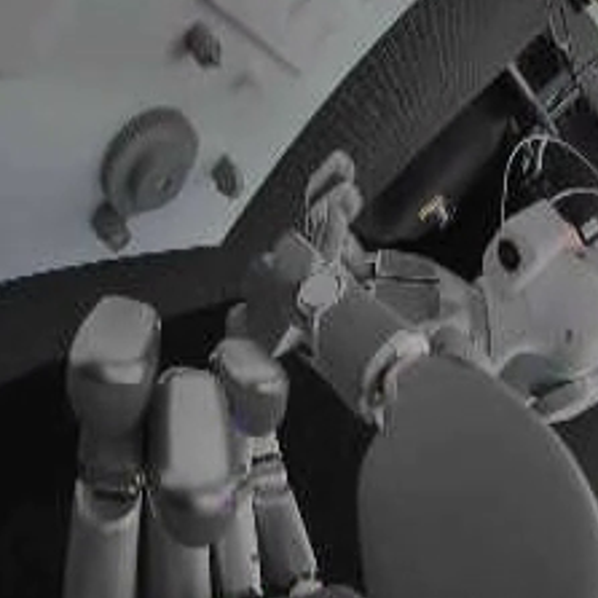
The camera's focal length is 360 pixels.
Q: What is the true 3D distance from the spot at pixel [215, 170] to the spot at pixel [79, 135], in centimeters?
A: 12.1cm
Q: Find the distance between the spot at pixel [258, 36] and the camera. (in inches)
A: 7.5in
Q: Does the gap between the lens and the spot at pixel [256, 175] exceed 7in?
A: yes
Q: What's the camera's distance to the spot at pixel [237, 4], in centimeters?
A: 16.4cm
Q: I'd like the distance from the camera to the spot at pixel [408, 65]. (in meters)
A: 0.352m
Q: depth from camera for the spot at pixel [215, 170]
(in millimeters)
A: 273mm
